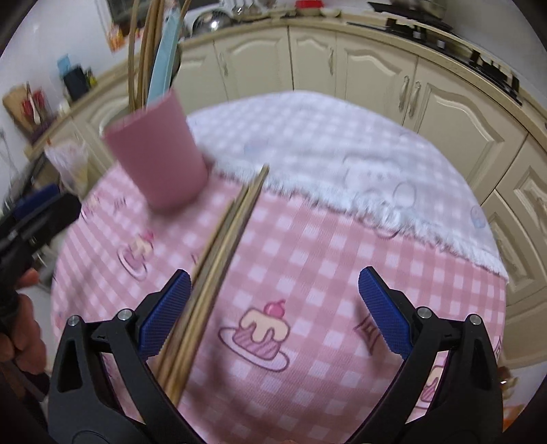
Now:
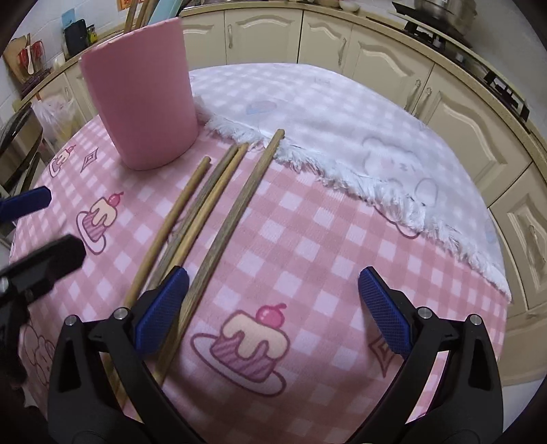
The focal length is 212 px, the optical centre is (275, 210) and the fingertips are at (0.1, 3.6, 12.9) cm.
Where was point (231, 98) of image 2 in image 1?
[229, 138]
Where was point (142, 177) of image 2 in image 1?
[167, 216]
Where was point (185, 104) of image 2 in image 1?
[193, 156]
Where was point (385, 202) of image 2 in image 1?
[361, 212]
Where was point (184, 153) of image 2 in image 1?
[198, 193]
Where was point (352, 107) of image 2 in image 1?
[334, 128]
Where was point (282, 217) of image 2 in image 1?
[278, 235]
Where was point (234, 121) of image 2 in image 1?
[235, 161]
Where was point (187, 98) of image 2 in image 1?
[193, 151]
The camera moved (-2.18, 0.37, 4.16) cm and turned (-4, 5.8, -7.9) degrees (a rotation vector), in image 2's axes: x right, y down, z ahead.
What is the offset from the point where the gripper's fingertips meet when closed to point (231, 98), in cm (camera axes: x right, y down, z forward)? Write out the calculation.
In image 1: (229, 138)
Lens distortion: too large to triangulate
Depth by eye ≈ 20.4 cm
Right of the camera ≈ -4.8 cm
Down from the camera ≈ -12.2 cm
From the fingertips = (right, down, depth) - fingertips = (-4.8, -12.2, 20.4) - (0.1, 3.6, 12.9) = (-4.9, -15.8, 7.5) cm
Between the fingers? no
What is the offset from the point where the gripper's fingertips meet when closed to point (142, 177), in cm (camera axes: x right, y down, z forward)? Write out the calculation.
In image 1: (167, 216)
Lens distortion: too large to triangulate
Depth by eye ≈ 14.6 cm
Right of the camera ≈ -10.9 cm
Down from the camera ≈ -2.7 cm
From the fingertips = (right, down, depth) - fingertips = (-10.9, -2.7, 14.6) - (0.1, 3.6, 12.9) = (-11.0, -6.3, 1.7) cm
Between the fingers? no
